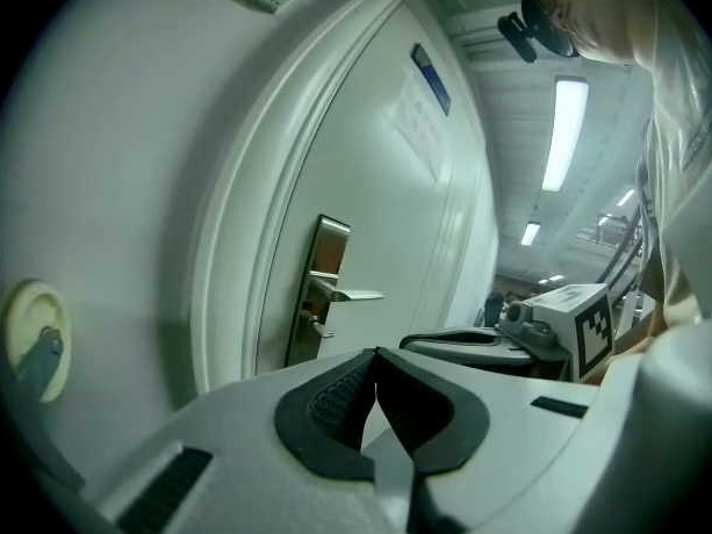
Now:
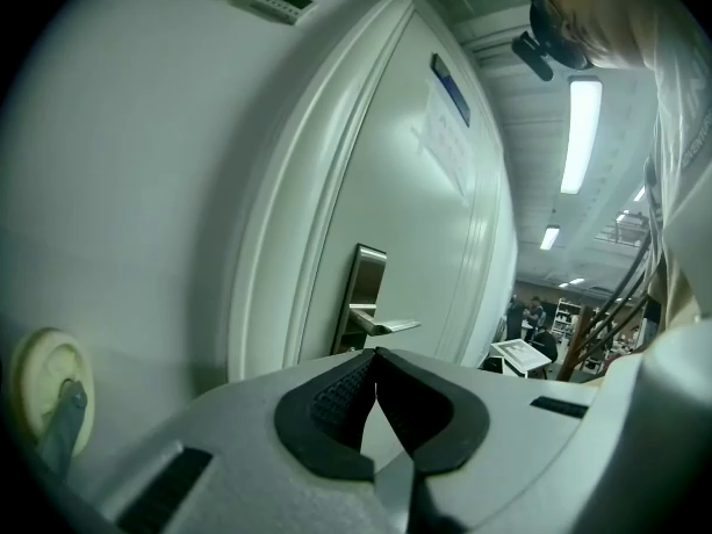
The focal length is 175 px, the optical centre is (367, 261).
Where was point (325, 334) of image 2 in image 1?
[287, 301]
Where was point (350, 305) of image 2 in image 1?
[311, 273]
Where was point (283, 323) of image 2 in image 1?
[245, 284]
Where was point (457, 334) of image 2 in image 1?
[430, 318]
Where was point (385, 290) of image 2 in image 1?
[347, 262]
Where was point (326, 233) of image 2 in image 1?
[289, 203]
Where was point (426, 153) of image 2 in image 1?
[397, 136]
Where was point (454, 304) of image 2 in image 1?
[426, 287]
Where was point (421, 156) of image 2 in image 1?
[391, 137]
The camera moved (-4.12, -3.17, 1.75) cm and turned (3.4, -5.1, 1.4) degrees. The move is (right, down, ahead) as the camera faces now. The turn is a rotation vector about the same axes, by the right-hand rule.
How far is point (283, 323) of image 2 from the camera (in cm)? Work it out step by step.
Same point in image 1: (245, 284)
Lens distortion: too large to triangulate
Estimated depth ≈ 21.5 cm
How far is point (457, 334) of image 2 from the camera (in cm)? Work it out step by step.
Same point in image 1: (430, 318)
Lens distortion: too large to triangulate
Estimated depth ≈ 76.9 cm
